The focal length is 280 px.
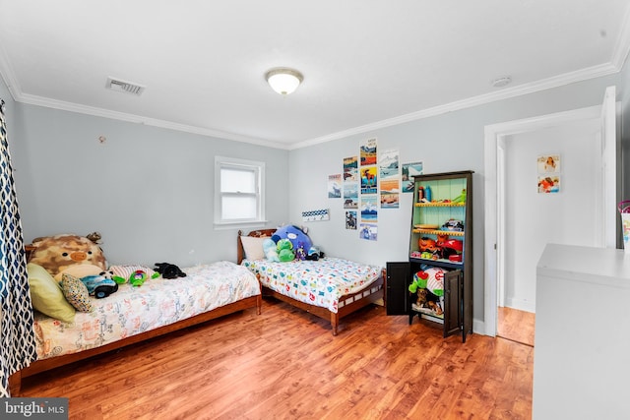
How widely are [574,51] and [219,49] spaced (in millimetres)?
2561

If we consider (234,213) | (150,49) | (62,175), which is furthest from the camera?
(234,213)

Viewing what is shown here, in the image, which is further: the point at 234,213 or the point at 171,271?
the point at 234,213

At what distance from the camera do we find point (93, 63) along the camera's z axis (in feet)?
7.06

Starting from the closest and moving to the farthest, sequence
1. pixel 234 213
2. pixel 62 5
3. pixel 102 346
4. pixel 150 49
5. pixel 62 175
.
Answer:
pixel 62 5 → pixel 150 49 → pixel 102 346 → pixel 62 175 → pixel 234 213

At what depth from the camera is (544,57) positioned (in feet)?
6.86

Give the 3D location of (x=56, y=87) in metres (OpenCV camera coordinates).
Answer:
(-2.40, -1.14, 2.58)

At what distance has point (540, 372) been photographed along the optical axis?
92 centimetres

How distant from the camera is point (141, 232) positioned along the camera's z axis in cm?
352

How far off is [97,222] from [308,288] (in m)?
2.57

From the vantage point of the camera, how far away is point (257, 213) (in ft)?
15.5

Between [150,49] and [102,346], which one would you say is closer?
[150,49]

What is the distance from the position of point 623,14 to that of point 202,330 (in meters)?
4.23

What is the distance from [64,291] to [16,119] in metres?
1.85

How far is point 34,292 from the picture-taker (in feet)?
6.84

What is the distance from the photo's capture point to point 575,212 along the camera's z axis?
313 centimetres

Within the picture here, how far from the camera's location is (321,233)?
459cm

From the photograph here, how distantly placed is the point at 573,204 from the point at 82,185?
555 centimetres

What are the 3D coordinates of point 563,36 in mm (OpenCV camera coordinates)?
(1638, -1142, 1829)

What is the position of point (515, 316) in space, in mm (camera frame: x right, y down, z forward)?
(2421, 1285, 3354)

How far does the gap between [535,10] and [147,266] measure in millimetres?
4328

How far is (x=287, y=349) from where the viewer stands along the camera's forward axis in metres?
2.68

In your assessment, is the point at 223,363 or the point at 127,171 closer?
the point at 223,363
